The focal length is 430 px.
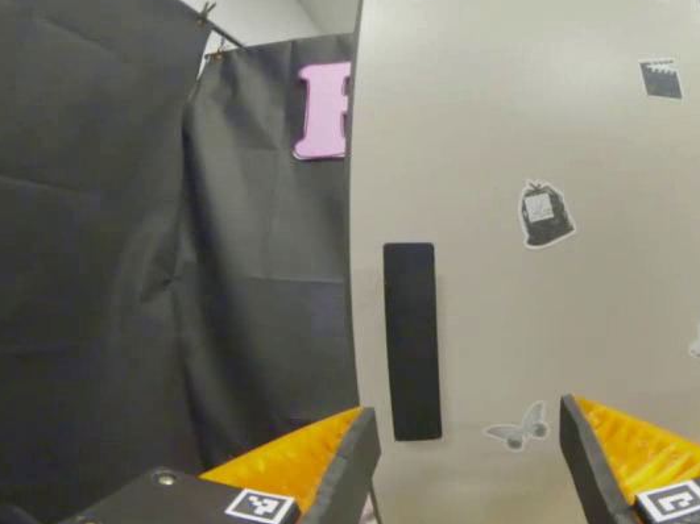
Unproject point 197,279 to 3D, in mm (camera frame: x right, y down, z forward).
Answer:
(-441, 72, 1161)

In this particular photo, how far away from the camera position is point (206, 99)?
1.280m

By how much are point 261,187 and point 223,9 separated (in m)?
1.588

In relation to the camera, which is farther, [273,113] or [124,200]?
[273,113]

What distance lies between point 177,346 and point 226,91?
92.2cm

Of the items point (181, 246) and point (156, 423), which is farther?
point (181, 246)

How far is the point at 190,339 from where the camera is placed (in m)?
1.134

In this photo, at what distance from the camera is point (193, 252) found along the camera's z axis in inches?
46.33

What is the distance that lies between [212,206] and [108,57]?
0.589 m

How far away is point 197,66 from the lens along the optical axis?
1283 mm

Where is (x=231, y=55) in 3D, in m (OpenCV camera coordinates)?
(-0.474, -0.797, 1.316)

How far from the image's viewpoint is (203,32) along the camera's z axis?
4.246 feet

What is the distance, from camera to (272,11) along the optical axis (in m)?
2.420

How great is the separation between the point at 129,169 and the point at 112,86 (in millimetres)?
268

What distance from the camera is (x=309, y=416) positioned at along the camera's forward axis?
1055 millimetres

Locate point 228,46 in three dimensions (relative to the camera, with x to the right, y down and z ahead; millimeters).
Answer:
(-572, -975, 1522)

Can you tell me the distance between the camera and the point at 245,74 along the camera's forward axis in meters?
1.287

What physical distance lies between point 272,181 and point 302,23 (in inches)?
98.40

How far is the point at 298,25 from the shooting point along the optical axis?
9.217 ft

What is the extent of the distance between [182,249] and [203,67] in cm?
74.1

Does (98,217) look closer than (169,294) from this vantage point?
Yes
